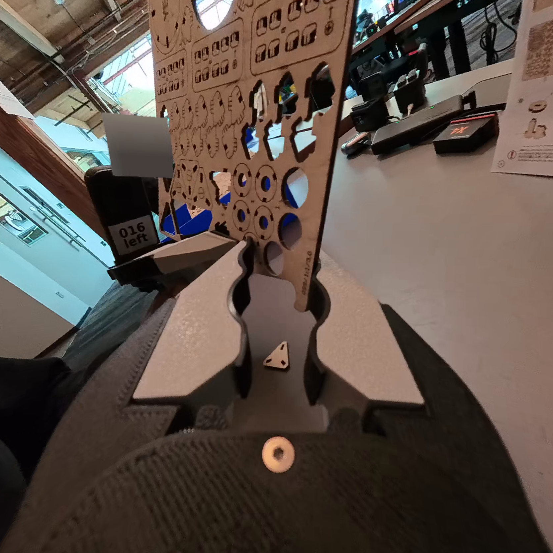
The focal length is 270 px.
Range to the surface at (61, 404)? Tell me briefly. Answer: 12.8 inches from the camera.
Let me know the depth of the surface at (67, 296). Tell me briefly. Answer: It's roughly 151.6 inches from the lens.
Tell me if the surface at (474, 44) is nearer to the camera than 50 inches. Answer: no
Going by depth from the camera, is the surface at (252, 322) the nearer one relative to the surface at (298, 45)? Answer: no
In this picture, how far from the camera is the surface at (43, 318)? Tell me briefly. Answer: 134.0 inches, roughly.
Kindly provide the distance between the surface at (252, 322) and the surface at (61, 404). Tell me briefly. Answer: 9.7 inches
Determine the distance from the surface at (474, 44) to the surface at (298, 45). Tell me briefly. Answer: Estimated: 151.5 inches.
